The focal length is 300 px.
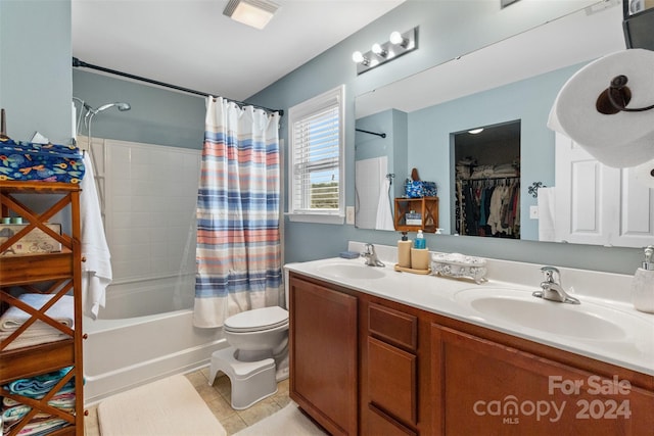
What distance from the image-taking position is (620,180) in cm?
108

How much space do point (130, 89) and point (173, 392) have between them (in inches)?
104

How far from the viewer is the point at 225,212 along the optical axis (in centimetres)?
231

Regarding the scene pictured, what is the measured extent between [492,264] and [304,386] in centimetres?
119

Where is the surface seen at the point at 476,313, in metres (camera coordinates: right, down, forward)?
(0.49, 0.31, 0.97)

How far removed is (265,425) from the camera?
1.68 meters

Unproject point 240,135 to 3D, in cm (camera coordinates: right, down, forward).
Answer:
(-72, -69, 246)

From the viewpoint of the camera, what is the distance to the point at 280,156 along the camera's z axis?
8.87 feet

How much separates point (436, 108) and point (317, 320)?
1.30 metres

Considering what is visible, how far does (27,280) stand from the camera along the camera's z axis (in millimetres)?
1173

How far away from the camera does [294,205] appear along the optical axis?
2615 millimetres

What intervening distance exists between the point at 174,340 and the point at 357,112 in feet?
6.93

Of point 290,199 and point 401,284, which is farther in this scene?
point 290,199

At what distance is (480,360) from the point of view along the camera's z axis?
36.3 inches

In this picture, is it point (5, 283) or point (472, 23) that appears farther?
point (472, 23)

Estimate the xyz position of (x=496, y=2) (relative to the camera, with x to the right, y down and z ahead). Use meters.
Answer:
(0.79, -1.01, 1.38)

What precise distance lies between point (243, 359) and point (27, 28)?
7.06 ft

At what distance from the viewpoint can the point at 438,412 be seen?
3.35 ft

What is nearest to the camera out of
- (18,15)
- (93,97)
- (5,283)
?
(5,283)

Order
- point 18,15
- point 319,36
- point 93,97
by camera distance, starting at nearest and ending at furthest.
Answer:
point 18,15 → point 319,36 → point 93,97

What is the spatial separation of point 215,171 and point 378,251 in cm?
136

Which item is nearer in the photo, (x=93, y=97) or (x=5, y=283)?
(x=5, y=283)

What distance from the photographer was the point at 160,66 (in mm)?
2523
